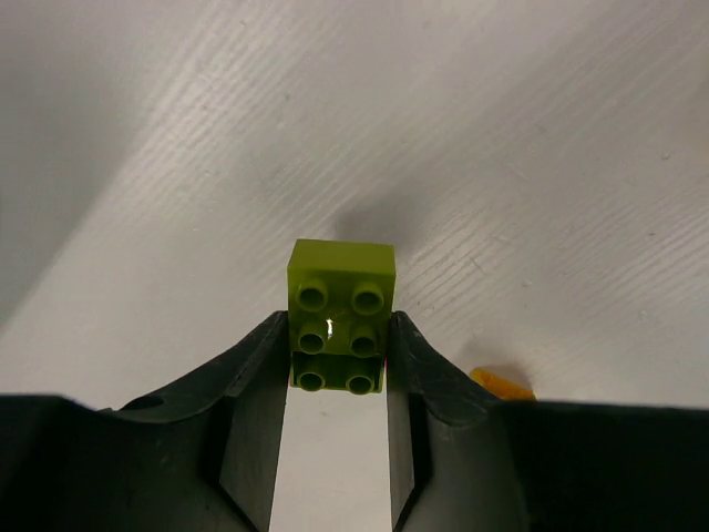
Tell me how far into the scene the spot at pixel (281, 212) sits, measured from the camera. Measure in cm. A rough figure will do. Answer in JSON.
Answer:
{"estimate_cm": 16}
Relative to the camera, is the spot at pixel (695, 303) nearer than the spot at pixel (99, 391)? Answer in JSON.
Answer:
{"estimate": true}
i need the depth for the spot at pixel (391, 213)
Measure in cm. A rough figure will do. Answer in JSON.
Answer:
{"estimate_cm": 15}
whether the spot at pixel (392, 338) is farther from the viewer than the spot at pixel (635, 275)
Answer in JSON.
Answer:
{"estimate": false}
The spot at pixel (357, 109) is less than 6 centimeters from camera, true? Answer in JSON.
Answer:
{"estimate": false}
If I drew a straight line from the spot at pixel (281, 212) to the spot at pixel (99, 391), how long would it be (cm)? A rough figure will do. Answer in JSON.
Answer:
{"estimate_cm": 13}
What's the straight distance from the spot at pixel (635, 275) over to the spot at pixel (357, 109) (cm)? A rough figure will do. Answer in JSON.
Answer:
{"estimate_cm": 12}
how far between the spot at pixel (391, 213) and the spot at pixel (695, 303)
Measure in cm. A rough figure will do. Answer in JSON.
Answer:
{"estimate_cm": 12}
